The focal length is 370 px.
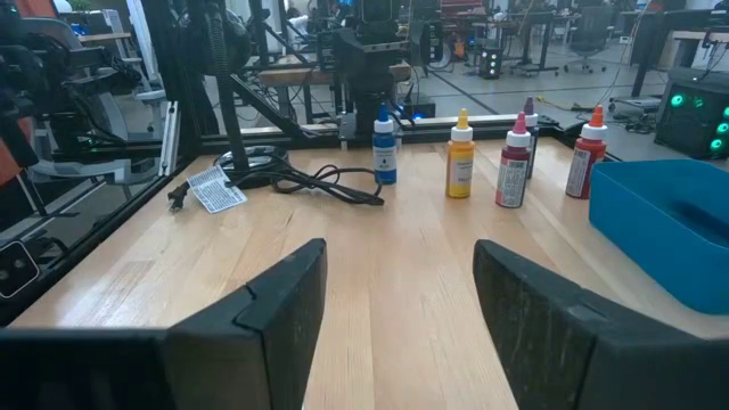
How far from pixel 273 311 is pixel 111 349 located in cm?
3.1

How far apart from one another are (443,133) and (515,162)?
30.3 centimetres

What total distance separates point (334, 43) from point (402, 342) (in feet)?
1.347

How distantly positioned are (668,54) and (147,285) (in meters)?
4.163

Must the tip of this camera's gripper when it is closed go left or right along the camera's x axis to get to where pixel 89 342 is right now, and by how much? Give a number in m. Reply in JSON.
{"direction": "left", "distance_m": 0.037}

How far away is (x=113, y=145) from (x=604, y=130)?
88.7 cm

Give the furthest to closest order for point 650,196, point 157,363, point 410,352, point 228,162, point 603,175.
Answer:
point 228,162 > point 650,196 > point 603,175 > point 410,352 > point 157,363

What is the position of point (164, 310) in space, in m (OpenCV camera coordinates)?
(-0.180, 0.093, 0.328)

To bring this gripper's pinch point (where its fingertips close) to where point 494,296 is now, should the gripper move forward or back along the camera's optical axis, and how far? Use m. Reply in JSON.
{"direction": "back", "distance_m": 0.019}

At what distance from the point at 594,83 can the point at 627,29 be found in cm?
57.0

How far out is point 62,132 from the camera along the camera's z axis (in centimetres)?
73.6

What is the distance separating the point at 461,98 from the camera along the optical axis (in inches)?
130.09

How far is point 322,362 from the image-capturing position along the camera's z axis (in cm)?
27.1

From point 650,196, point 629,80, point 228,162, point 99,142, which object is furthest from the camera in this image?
point 629,80

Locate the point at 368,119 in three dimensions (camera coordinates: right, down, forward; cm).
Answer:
(0.7, -15.7, 66.3)

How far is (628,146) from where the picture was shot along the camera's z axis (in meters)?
2.580

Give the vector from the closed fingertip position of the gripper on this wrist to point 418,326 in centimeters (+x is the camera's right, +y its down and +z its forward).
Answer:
(3.4, 7.9, 19.1)

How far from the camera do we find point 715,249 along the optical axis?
27.2cm

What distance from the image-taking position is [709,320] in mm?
292

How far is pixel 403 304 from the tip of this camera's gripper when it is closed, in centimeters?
22.5

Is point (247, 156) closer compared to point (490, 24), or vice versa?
point (247, 156)

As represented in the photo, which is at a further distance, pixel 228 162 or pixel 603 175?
pixel 228 162

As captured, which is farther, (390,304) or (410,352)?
(390,304)

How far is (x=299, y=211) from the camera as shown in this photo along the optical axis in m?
0.494

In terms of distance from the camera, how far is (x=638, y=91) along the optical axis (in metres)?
3.163

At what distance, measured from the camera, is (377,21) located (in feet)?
1.758

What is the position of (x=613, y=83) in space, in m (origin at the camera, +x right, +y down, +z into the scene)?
(2.303, -1.136, 3.370)
